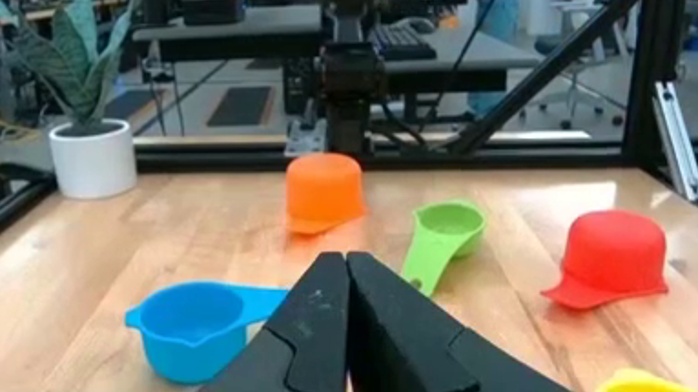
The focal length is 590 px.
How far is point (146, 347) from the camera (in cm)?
36.9
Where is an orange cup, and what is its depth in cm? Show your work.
Location: (325, 174)
Edge pixels: (320, 153), (328, 229)
Apparent size = √((328 - 320)² + (229 - 153)²) = 76 px
Physical size ≈ 7.9 cm
Distance from the camera = focal length × physical size / apparent size = 590 × 7.9 / 76 = 61.3 cm
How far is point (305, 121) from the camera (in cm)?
88.3
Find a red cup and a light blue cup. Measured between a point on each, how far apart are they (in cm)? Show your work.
Red cup: at (616, 245), depth ≈ 45.4 cm
Light blue cup: at (190, 319), depth ≈ 41.1 cm
Gap across the image ≈ 32.5 cm
Depth gap = 45.4 - 41.1 = 4.3 cm
Total distance = √(gap across the image² + depth gap²) = √(32.5² + 4.3²) = 32.8 cm
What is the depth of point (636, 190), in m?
0.67
